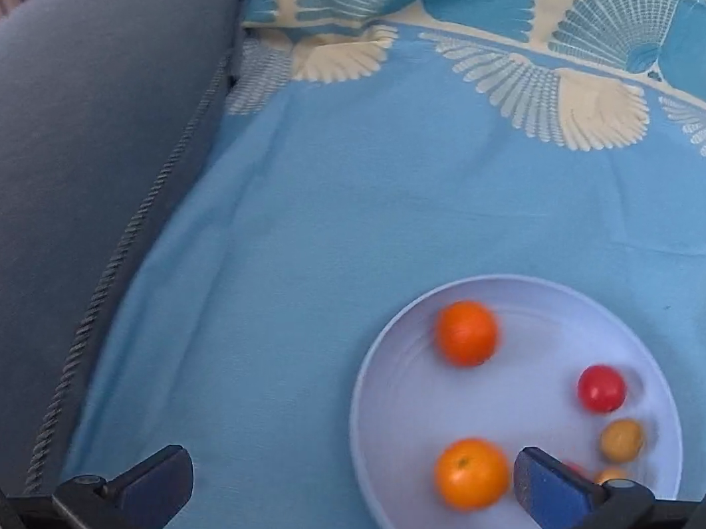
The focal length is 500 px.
Which one, the red tomato @ 601,387 or the small orange fruit @ 471,474, is not the rightmost of the two?
Answer: the small orange fruit
Counting items across the picture from one side, which side, left or right, should you count from for the red tomato @ 601,387 to be counted after the small orange fruit @ 471,474?
Answer: left
